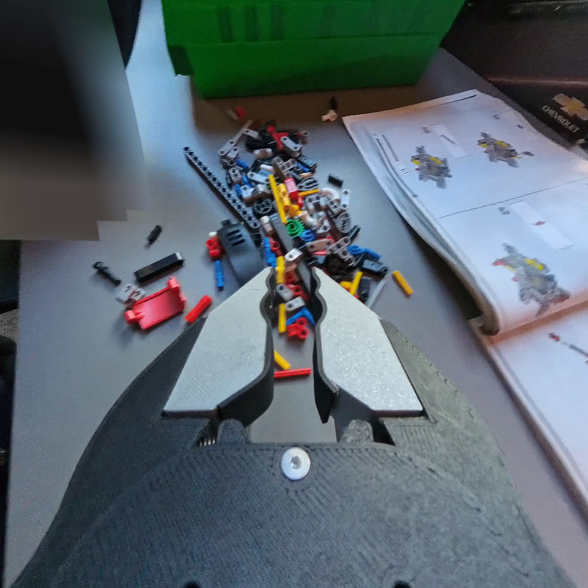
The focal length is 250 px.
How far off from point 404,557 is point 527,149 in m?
0.38

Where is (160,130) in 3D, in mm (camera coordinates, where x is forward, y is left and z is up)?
(262, 142, 174)

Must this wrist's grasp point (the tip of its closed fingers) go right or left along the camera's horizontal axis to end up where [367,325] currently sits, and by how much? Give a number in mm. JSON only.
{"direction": "right", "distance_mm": 28}

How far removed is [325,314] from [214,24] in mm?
288

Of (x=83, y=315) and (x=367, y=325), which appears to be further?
(x=83, y=315)

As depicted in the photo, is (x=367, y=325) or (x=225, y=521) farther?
(x=367, y=325)

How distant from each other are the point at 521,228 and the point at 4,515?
424mm

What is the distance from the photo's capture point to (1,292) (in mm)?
206

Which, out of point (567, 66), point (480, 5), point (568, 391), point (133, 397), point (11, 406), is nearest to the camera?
point (133, 397)

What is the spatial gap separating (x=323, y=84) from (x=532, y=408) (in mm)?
372

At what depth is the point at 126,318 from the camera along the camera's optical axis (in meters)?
0.18

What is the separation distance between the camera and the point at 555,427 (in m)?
0.18

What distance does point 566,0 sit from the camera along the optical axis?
24.2 cm

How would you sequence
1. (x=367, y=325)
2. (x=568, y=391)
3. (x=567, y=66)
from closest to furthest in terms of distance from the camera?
(x=367, y=325)
(x=568, y=391)
(x=567, y=66)

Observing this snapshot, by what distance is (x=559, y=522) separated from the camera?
16.1cm

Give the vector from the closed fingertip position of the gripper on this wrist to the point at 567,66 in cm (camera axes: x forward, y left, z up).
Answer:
(10.8, -29.0, 22.7)

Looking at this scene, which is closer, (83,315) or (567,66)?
(83,315)

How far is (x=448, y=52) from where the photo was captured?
338mm

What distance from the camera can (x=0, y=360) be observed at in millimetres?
285

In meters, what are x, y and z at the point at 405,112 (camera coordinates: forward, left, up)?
(0.289, -0.131, 0.213)

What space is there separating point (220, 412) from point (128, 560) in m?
0.03

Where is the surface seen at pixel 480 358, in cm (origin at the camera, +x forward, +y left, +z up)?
(19.5, -14.7, -5.1)

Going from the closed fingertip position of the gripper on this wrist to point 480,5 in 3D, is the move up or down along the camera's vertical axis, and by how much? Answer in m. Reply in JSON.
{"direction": "up", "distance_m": 0.326}

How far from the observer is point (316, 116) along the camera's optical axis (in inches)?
11.07

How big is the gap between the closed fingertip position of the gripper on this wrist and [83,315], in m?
0.17

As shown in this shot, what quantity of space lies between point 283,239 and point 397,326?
11.9 centimetres

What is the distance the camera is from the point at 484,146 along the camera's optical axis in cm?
27.2
